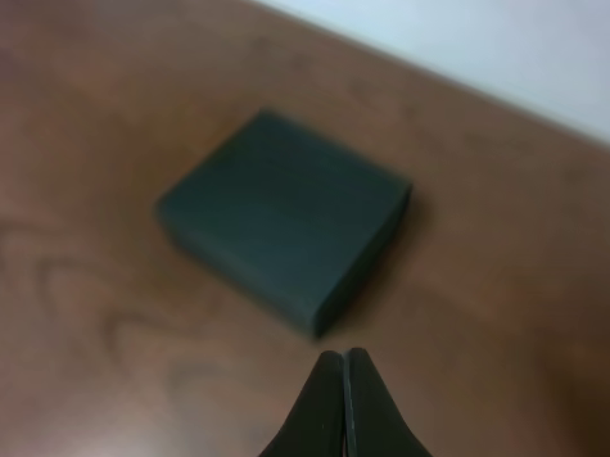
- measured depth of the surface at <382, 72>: 66cm.
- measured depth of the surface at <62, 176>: 56cm.
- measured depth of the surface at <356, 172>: 44cm.
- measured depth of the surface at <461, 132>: 58cm.
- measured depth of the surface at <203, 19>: 75cm.
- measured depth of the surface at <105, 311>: 46cm.
